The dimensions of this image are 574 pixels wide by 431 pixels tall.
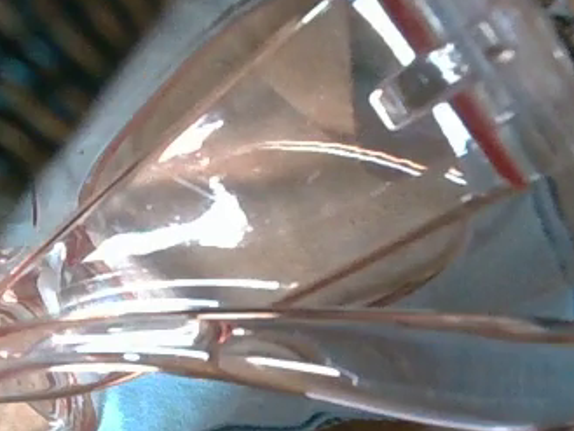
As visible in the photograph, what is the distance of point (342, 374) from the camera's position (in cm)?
7.3

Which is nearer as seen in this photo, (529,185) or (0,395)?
(529,185)

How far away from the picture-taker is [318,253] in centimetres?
7.8

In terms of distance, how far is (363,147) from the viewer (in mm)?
75

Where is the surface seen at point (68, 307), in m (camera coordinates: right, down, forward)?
(-0.029, 0.012, 0.088)

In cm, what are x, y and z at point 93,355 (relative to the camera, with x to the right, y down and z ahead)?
(-2.5, 1.8, 8.6)

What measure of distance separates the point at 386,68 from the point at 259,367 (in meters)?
0.04

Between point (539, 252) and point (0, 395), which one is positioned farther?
point (0, 395)

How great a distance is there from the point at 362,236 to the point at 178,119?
0.086 feet

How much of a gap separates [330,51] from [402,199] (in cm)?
1.8

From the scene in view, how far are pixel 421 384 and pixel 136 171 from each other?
4.2 centimetres

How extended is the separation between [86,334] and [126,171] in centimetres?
2.2

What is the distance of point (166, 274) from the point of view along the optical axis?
8.4 centimetres

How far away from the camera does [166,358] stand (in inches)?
3.20

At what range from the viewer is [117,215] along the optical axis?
86 millimetres

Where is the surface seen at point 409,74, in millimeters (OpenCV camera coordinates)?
(12, -14, 73)

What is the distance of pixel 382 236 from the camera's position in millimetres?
75

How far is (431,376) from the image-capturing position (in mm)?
71

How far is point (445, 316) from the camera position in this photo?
0.07m
